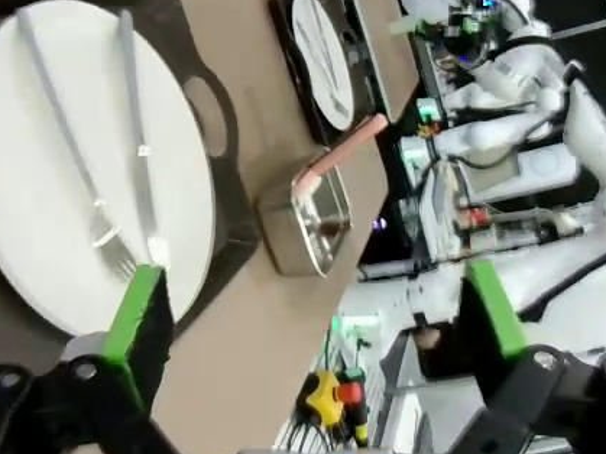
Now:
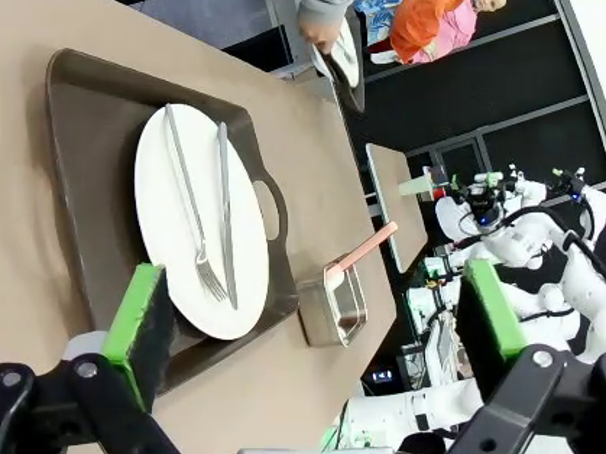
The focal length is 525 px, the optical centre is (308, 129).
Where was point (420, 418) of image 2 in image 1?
[417, 316]
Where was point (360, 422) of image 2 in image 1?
[352, 315]
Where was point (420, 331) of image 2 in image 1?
[413, 185]
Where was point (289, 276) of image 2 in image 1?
[245, 200]
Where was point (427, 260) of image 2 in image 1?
[419, 102]
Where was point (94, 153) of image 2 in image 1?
out of view
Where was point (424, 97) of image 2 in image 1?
out of view
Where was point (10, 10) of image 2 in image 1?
out of view
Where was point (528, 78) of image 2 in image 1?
out of view
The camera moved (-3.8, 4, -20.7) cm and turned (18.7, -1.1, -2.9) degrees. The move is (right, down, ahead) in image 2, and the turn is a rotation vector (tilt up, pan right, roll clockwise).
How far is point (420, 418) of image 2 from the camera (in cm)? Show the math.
Same point in image 1: (417, 316)
Lens distortion: too large to triangulate
Depth ≈ 108.0 cm
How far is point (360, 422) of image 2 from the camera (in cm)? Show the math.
Same point in image 1: (352, 315)
Lens distortion: too large to triangulate
Depth ≈ 111.2 cm
